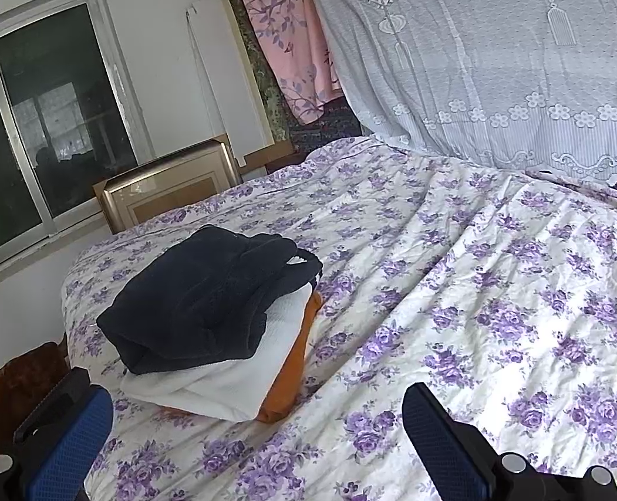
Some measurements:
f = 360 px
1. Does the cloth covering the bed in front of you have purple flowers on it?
Yes, it does
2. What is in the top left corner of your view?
A window
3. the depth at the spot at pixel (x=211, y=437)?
30.7 cm.
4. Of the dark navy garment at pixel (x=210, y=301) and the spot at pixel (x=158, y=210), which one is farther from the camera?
The spot at pixel (x=158, y=210).
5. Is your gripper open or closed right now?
My gripper is open.
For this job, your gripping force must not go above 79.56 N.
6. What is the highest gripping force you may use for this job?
The highest gripping force I may use is 79.56 N.
